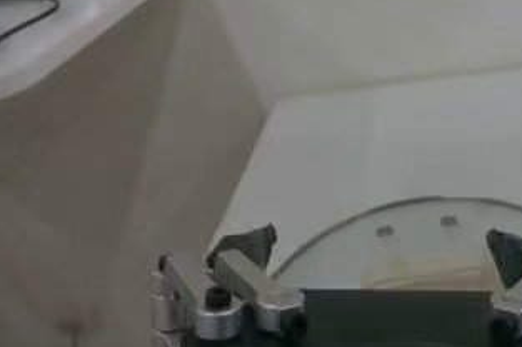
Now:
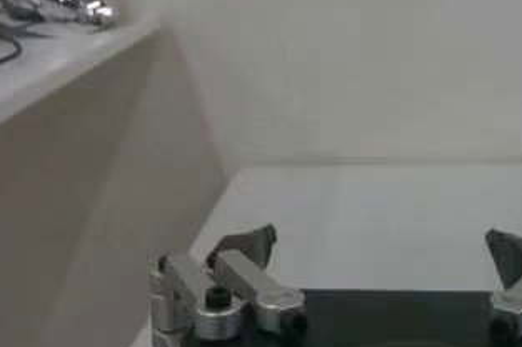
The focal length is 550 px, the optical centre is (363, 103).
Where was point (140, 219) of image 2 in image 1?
[191, 160]
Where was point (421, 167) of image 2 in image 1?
[454, 79]
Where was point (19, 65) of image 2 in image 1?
[57, 20]
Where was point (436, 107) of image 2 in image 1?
[463, 18]
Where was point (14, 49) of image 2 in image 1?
[52, 4]
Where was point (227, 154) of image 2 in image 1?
[265, 88]
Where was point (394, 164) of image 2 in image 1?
[427, 79]
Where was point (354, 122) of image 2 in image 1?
[384, 42]
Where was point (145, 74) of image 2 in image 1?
[176, 19]
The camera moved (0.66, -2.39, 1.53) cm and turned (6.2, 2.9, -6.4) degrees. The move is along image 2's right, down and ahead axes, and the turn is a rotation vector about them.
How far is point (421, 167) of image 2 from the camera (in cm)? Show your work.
Same point in image 1: (454, 79)
Lens distortion: small
With the camera's turn undone = (454, 79) rotated by (-6.2, -2.9, 6.4) degrees = (425, 147)
Parallax in y = 147 - 167 = -20 px
Pixels from centre = 147 - 103 = 44 px
Depth = (focal length * move down - pixels from centre * move ahead) / parallax = (550 * (-2.39) - 44 * 1.53) / (-20) = (-1314.5 - 67.32) / (-20) = -1381.82 / (-20) = 69.1 cm
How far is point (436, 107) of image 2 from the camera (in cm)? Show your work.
Same point in image 1: (463, 18)
Lens distortion: small
With the camera's turn undone = (463, 18) rotated by (-6.2, -2.9, 6.4) degrees = (439, 88)
Parallax in y = 88 - 107 = -19 px
Pixels from centre = 88 - 103 = -15 px
Depth = (focal length * move down - pixels from centre * move ahead) / parallax = (550 * (-2.39) - (-15) * 1.53) / (-19) = (-1314.5 - (-22.95)) / (-19) = -1291.55 / (-19) = 68.0 cm
